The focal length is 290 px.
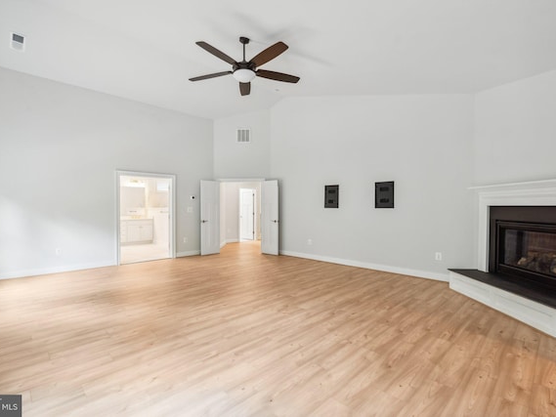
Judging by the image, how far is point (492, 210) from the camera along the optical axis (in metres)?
4.41

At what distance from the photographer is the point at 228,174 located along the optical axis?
7.67 metres

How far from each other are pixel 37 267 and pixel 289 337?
4.91 meters

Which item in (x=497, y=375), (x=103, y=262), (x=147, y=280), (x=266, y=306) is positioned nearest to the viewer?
(x=497, y=375)

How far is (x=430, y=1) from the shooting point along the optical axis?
8.83 ft

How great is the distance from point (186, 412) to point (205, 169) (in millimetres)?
6418

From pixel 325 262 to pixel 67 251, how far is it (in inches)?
203

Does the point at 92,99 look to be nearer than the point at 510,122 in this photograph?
No

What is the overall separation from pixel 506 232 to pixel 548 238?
1.71 feet

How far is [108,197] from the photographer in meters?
5.77

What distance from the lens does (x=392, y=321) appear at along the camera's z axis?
3.22 metres

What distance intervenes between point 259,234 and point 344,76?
694 cm

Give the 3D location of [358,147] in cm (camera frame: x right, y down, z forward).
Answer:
(161, -123, 592)

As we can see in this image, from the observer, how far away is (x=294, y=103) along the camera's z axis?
6.84 metres

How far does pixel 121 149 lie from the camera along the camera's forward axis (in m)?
5.97

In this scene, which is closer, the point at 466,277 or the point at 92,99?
the point at 466,277

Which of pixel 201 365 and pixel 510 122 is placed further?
pixel 510 122

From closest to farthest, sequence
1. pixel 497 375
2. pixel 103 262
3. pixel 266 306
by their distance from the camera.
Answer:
pixel 497 375, pixel 266 306, pixel 103 262

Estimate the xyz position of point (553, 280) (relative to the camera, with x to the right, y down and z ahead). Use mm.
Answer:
(3248, 855, 3549)

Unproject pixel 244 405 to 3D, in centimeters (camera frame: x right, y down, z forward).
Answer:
(-21, 125, 182)

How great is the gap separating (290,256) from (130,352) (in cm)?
492

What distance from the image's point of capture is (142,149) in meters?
6.29

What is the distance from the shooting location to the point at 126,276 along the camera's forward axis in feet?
16.4
